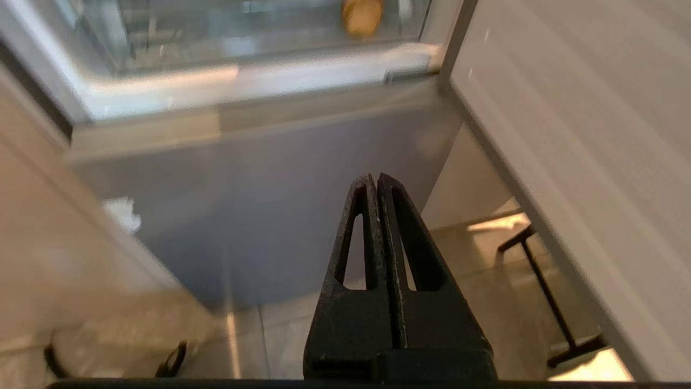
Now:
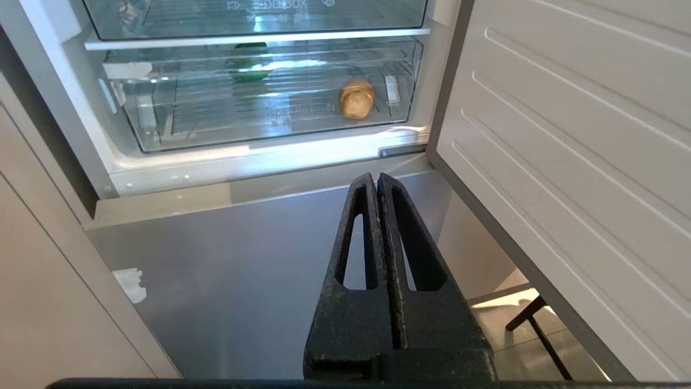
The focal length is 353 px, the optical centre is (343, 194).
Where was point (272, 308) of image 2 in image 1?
[271, 232]
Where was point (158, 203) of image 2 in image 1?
[141, 131]
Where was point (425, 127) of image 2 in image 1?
[440, 46]
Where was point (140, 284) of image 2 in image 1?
[134, 211]
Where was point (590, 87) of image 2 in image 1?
[659, 17]
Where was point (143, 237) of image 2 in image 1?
[129, 167]
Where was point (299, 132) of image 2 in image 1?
[295, 50]
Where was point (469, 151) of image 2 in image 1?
[488, 82]
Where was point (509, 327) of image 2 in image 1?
[501, 248]
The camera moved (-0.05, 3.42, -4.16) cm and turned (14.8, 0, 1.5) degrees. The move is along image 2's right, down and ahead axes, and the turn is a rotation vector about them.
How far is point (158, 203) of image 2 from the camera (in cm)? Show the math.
Same point in image 1: (141, 131)
Lens distortion: small
With the camera's turn undone = (141, 131) rotated by (-14.8, 0, -1.5) degrees = (143, 228)
Parallax in y = 228 - 203 = 25 px
Pixels from centre = 228 - 194 = 34 px
Depth = (focal length * move down - pixels from centre * move ahead) / parallax = (353 * 3.42 - 34 * (-4.16)) / 25 = (1207.26 - (-141.44)) / 25 = 1348.7 / 25 = 53.9 cm
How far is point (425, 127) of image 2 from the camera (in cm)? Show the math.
Same point in image 1: (440, 46)
Lens distortion: small
With the camera's turn undone = (440, 46) rotated by (-14.8, 0, -1.5) degrees = (431, 142)
Parallax in y = 142 - 127 = 15 px
Pixels from centre = 142 - 194 = -52 px
Depth = (focal length * move down - pixels from centre * move ahead) / parallax = (353 * 3.42 - (-52) * (-4.16)) / 15 = (1207.26 - 216.32) / 15 = 990.94 / 15 = 66.1 cm
